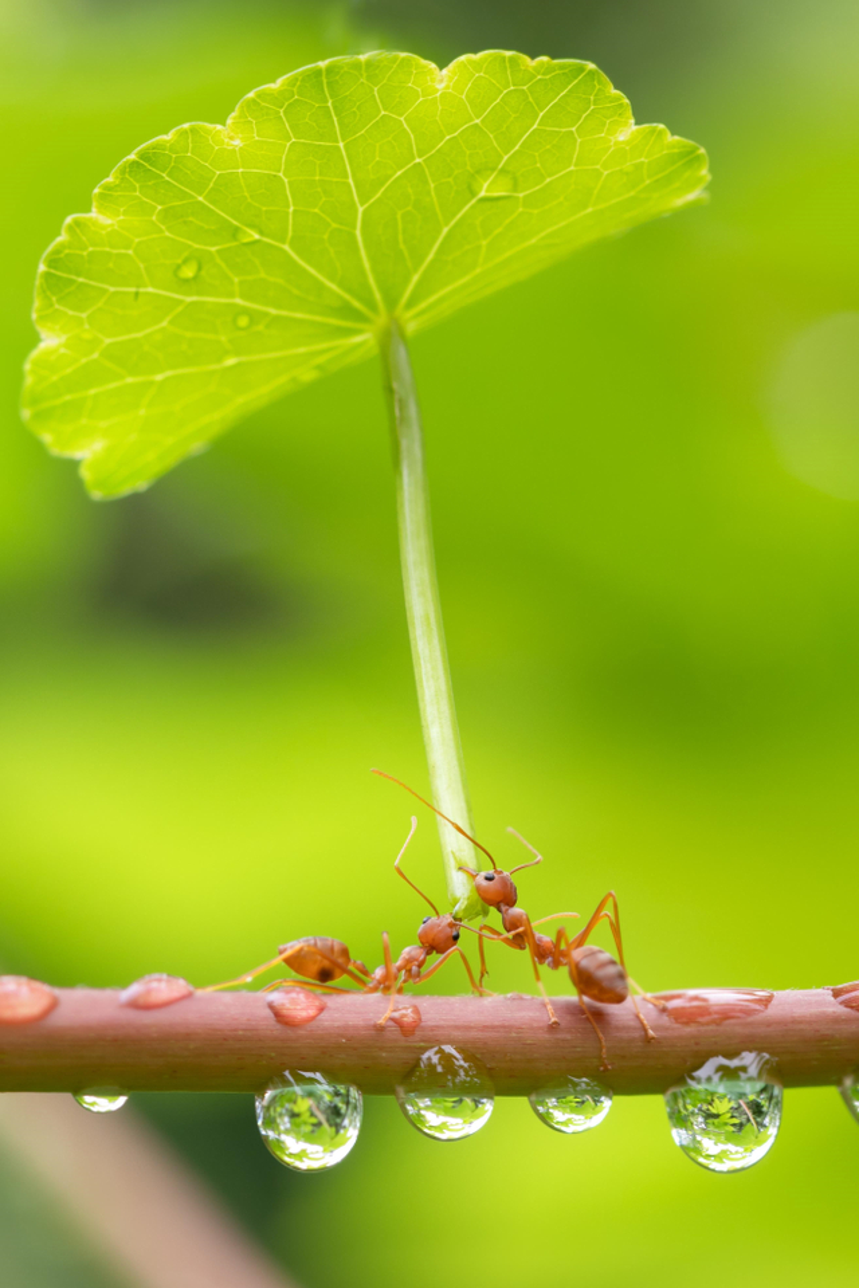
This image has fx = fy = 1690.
Depth of the green leaf from the viewer? Answer: Measured from the camera, the green leaf is 81 mm away.
Length of the plant stalk at column 427, row 621? Answer: Taking its longest dimension, the plant stalk at column 427, row 621 measures about 26 mm.
